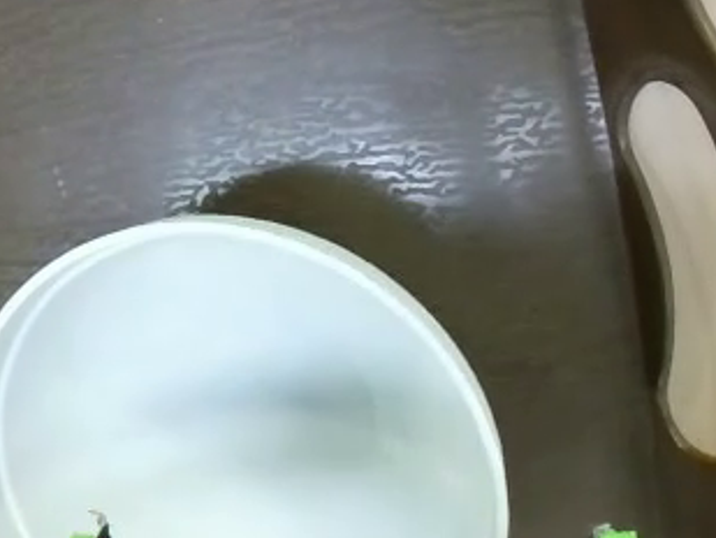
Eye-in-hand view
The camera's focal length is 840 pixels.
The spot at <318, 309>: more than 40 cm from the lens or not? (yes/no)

no

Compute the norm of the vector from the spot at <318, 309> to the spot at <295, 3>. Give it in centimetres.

7.1 cm

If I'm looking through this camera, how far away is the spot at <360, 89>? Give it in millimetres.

190 mm

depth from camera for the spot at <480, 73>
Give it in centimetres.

18.5 cm

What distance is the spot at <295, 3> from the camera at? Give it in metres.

0.188 m

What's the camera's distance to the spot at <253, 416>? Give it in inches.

7.9 in

